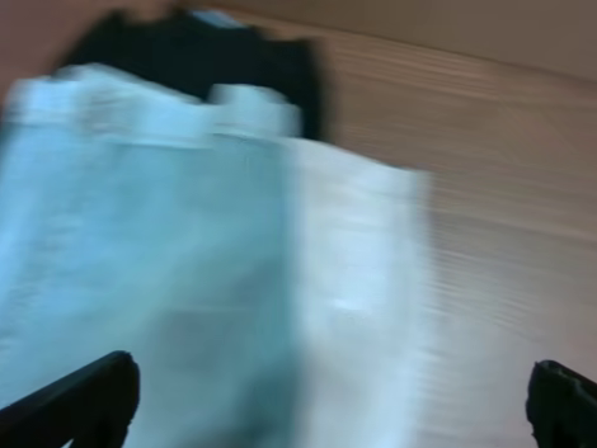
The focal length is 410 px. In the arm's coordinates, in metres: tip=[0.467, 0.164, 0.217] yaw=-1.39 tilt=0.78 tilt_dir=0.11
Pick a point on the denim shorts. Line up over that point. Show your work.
Denim shorts: pixel (139, 273)
Where the gripper would land: (314, 369)
Offset right in the image ≈ -0.119 m
Offset up in the image ≈ 0.060 m
Image right, in the arm's axes = (cos(yaw), sin(yaw)) = (cos(-1.39), sin(-1.39)) = (0.180, -0.984)
Image up, in the arm's axes = (-sin(yaw), cos(yaw)) = (0.984, 0.180)
Move = offset right × image right + offset up × image up = -0.119 × (0.180, -0.984) + 0.060 × (0.984, 0.180) = (0.038, 0.128) m
Target = tip + move = (0.467, 0.164) + (0.038, 0.128) = (0.505, 0.292) m
Distance to move = √(0.038² + 0.128²) = 0.134 m
Lined up already (within 0.02 m)? 0.134 ≥ 0.02, so no
